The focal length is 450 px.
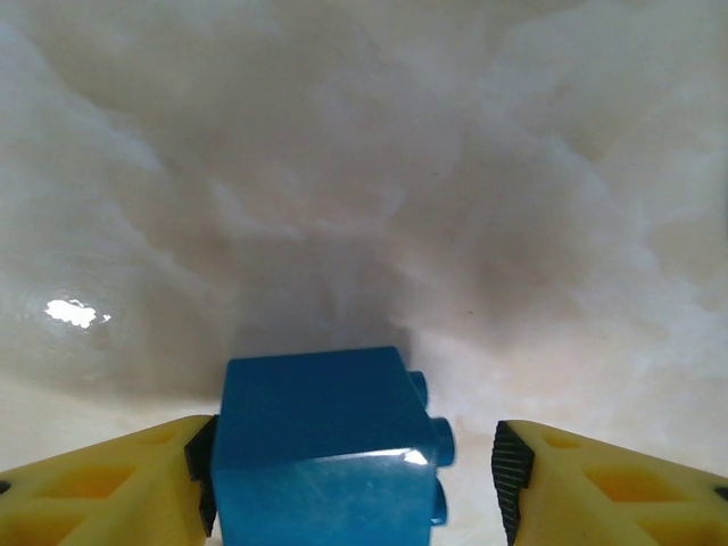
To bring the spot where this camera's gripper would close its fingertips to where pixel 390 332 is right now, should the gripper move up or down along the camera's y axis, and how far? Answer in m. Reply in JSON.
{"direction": "up", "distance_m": 0.021}

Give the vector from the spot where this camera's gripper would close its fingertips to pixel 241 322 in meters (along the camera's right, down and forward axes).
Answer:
(-0.026, -0.024, 0.003)

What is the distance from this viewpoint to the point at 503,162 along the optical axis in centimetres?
9.3

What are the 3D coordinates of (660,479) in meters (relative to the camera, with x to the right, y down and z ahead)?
(0.046, 0.030, 0.066)

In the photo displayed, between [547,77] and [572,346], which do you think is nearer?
[547,77]

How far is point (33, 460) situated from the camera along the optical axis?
10.1 cm

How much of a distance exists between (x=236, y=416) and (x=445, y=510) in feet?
0.150

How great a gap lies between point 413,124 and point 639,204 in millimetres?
58

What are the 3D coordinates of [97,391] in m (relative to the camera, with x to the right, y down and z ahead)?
(-0.057, 0.025, 0.098)

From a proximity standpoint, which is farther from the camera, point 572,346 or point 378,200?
point 572,346

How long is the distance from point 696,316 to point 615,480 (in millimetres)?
72

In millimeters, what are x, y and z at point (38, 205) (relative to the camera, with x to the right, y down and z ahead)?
(-59, -13, 81)

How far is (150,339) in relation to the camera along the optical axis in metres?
0.095

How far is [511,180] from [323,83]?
0.044 meters

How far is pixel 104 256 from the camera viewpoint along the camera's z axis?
87 millimetres

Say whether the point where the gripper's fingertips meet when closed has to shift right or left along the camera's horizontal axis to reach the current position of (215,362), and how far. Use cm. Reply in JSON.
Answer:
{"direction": "left", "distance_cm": 3.2}

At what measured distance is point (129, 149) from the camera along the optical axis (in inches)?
3.17

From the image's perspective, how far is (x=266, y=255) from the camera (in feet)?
0.303

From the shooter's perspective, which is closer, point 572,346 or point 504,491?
point 504,491

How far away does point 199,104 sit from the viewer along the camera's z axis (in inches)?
3.13

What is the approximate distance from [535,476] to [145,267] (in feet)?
0.268

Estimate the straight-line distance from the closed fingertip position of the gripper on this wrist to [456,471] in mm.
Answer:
47

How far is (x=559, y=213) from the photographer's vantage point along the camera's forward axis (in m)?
0.100

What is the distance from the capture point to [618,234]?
10.4cm

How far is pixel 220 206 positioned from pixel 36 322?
1.75 inches
